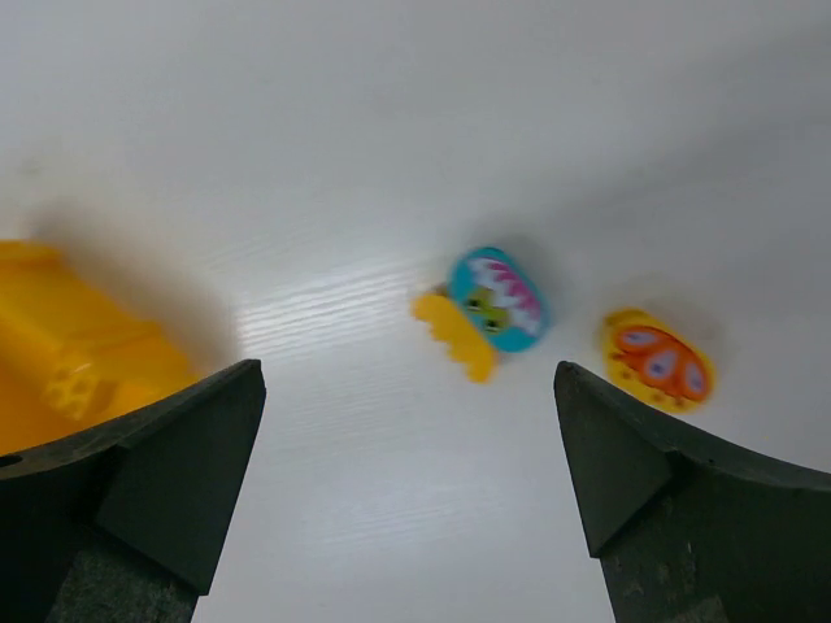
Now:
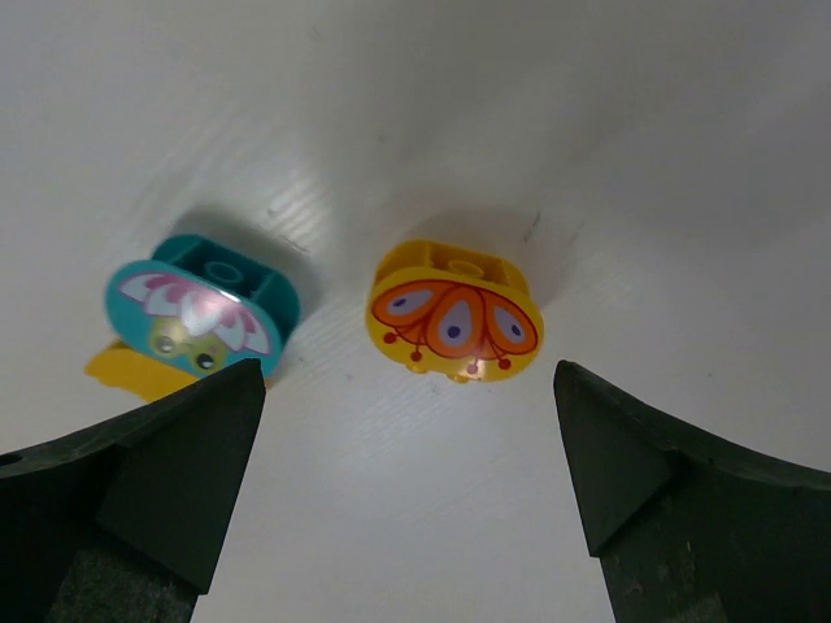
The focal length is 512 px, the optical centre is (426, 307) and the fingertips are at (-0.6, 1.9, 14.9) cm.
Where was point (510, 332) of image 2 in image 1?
[691, 383]
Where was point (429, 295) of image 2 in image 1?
[654, 339]
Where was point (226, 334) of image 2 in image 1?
[515, 313]
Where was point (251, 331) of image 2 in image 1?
[531, 318]
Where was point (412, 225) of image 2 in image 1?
[640, 300]
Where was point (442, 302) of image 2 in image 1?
[659, 347]
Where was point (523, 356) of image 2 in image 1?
[693, 402]
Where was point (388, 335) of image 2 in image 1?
[616, 355]
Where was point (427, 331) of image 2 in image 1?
[642, 362]
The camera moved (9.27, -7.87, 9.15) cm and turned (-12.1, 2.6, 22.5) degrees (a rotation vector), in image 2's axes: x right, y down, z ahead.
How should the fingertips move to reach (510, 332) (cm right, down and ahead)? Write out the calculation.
Same point in image 1: (691, 383)
Lens distortion: small
Corrected for the turn = (691, 383) rotated by (12.1, -2.6, -22.5) degrees = (653, 175)
Disparity in y = 175 - 332 = -157 px
Pixels from centre = 175 - 307 = -132 px
Depth = (focal length · move down - pixels from centre · move ahead) / disparity = (512 · (-7.87) - (-132) · 9.15) / (-157) = (-4029.44 - (-1207.8)) / (-157) = -2821.64 / (-157) = 18.0 cm
Right of the camera = (x - centre x) · depth / focal length = (510 - 426) · 18.0 / 512 = 3.0 cm
Down from the camera = (y - centre y) · depth / focal length = (332 - 307) · 18.0 / 512 = 0.9 cm
From the fingertips = (right, down, depth) - fingertips = (3.0, 0.9, 18.0) - (-0.6, 1.9, 14.9) = (3.6, -1.0, 3.1) cm
Between the fingers? no
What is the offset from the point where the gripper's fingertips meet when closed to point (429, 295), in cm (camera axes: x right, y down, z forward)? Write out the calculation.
Same point in image 1: (654, 339)
Lens distortion: small
Corrected for the turn = (654, 339) rotated by (12.1, -2.6, -22.5) degrees = (607, 147)
Disparity in x = 607 - 429 = 178 px
Pixels from centre = 607 - 426 = 181 px
Depth = (focal length · move right - pixels from centre · move ahead) / disparity = (512 · 9.27 - 181 · 9.15) / 178 = (4746.24 - 1656.15) / 178 = 3090.09 / 178 = 17.4 cm
Right of the camera = (x - centre x) · depth / focal length = (429 - 426) · 17.4 / 512 = 0.1 cm
Down from the camera = (y - centre y) · depth / focal length = (295 - 307) · 17.4 / 512 = -0.4 cm
From the fingertips = (right, down, depth) - fingertips = (0.1, -0.4, 17.4) - (-0.6, 1.9, 14.9) = (0.7, -2.3, 2.5) cm
Between the fingers? no
